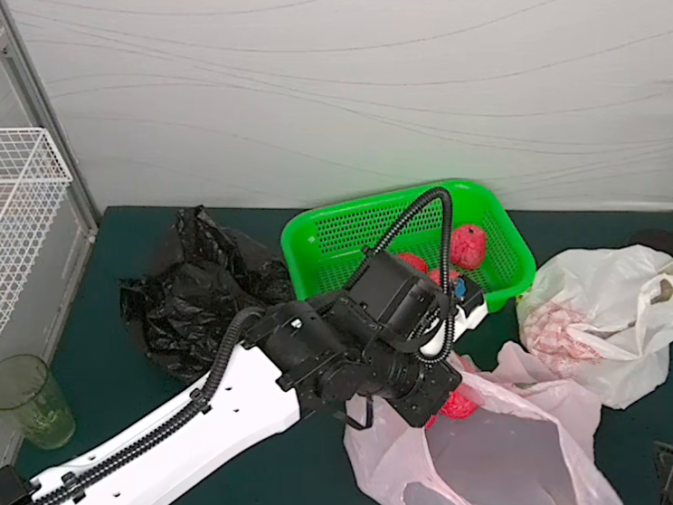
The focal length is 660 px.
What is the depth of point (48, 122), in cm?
107.9
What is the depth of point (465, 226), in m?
1.14
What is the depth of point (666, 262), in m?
1.06
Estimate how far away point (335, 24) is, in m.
0.98
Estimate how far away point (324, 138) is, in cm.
114.6
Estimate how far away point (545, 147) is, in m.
1.20
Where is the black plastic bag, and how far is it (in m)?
(185, 305), 0.977 m
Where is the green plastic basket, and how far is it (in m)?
(329, 243), 1.158 m
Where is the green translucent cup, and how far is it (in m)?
(20, 383), 0.855 m
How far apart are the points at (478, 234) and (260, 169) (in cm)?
39.9
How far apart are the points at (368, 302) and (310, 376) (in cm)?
9.3
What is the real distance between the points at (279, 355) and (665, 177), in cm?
101.2
